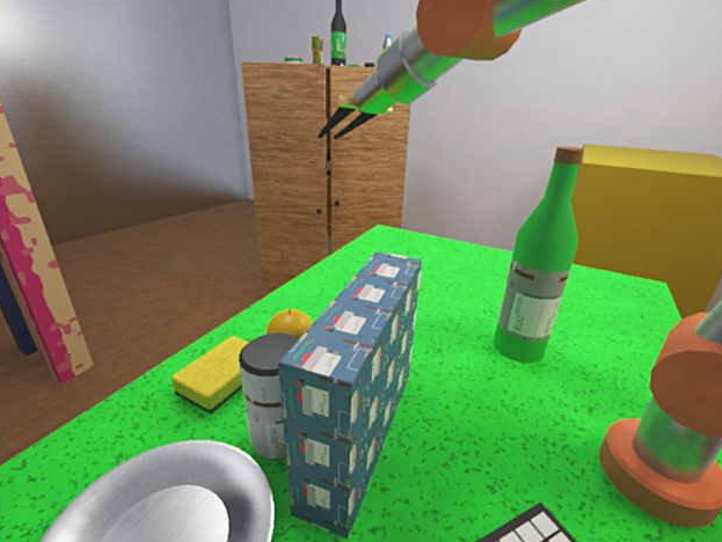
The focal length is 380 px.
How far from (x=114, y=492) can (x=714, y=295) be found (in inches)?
111.06

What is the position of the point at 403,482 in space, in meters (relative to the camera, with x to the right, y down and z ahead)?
(0.044, 0.215, 0.386)

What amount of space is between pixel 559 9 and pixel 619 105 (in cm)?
225.5

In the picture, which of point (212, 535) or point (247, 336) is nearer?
point (212, 535)

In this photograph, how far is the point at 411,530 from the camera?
344 millimetres

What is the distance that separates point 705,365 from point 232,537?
0.418 m

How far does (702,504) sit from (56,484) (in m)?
0.607

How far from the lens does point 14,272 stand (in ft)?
4.736

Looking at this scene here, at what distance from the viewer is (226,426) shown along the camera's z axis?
44.2 centimetres

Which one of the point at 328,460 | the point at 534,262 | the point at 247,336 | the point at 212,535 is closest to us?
the point at 328,460

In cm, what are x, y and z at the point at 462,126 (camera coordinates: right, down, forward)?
(71.2, -100.7, 264.0)

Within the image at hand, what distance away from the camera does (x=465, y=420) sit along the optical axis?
1.508 feet

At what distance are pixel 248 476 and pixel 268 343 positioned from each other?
5.07 inches

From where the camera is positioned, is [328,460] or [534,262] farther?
[534,262]

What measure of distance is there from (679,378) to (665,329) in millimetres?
422

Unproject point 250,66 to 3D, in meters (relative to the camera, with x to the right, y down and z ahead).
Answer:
(-0.495, -0.920, 1.704)

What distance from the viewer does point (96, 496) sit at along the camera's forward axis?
0.350 m

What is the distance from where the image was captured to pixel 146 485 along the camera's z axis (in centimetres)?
36.8

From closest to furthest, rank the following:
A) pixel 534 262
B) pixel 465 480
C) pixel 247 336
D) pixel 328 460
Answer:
pixel 328 460 → pixel 465 480 → pixel 534 262 → pixel 247 336

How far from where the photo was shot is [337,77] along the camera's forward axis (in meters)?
1.784

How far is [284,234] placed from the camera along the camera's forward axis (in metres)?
2.029

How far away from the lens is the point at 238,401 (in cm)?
47.8
